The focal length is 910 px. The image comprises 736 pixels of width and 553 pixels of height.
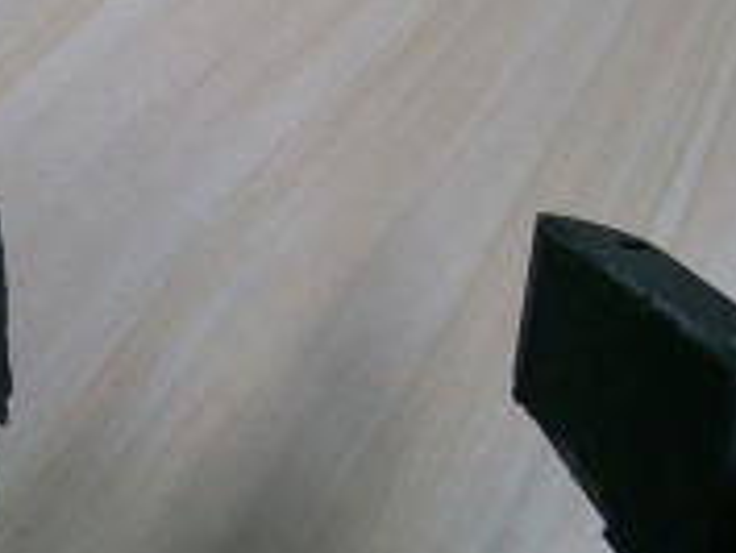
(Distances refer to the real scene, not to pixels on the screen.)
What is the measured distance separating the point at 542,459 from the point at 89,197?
0.271ft

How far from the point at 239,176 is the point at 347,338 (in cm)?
3.4

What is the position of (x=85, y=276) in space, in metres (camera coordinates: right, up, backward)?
(-0.045, 0.000, -0.138)

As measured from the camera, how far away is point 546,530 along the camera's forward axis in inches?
5.62

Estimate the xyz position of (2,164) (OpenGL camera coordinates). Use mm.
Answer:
(-61, 19, -142)

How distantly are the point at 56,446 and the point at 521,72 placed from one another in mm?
114

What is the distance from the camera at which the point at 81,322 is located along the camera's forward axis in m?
0.14

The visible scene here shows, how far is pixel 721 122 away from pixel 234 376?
112 millimetres

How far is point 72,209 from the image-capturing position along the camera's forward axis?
143 millimetres

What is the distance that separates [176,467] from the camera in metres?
0.13

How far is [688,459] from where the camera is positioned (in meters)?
0.08

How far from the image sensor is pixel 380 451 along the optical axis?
141 mm

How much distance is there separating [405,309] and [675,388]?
0.07 meters

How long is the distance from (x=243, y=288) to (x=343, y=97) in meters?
0.04

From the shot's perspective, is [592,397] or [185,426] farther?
[185,426]

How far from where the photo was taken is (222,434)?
0.13m

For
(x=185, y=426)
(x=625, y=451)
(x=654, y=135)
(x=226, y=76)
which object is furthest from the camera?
(x=654, y=135)

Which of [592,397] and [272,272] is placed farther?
[272,272]

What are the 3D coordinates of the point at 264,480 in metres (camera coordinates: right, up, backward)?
(-0.016, -0.030, -0.133)

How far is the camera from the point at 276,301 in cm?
14.6

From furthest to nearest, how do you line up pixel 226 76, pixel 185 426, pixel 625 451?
pixel 226 76 → pixel 185 426 → pixel 625 451

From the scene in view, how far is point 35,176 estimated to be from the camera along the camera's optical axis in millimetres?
143

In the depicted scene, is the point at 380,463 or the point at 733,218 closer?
the point at 380,463
